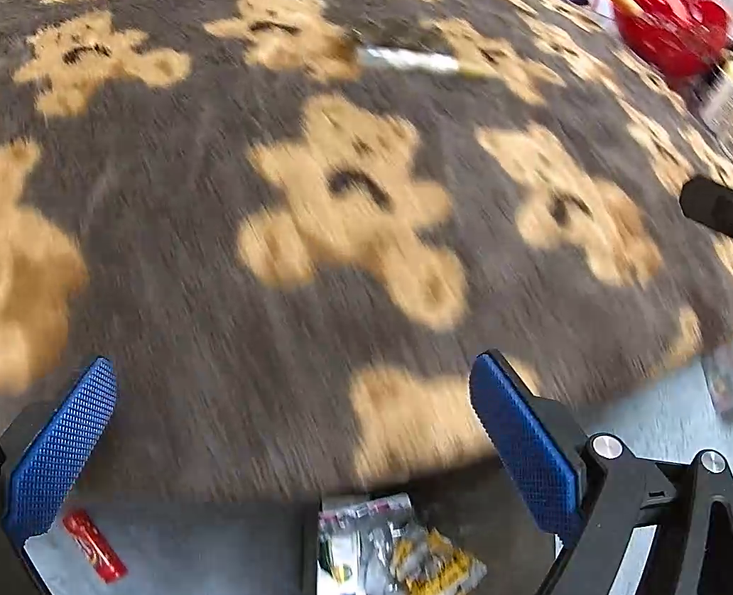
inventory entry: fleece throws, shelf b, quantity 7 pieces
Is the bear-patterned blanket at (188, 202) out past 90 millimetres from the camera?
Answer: Yes.
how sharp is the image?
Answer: a bit blurry, looks like motion blur
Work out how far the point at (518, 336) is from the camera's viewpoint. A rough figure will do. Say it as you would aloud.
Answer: One hundred eighty-one millimetres.
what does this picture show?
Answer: a gripper with two blue-padded fingers is held over a dark blanket with tan teddy bears on it, with some items below its edge.
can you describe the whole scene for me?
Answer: a fuzzy dark grey-brown blanket covered in tan teddy bears fills most of the view, with a pen-like white item lying near the top and a red bowl-like container in the top right corner. two blue-padded gripper fingers reach in from the bottom. below the blanket's edge there's a red can-like item on a grey floor and an open box holding plastic packaging.
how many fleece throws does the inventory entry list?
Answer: it lists 7 pieces.
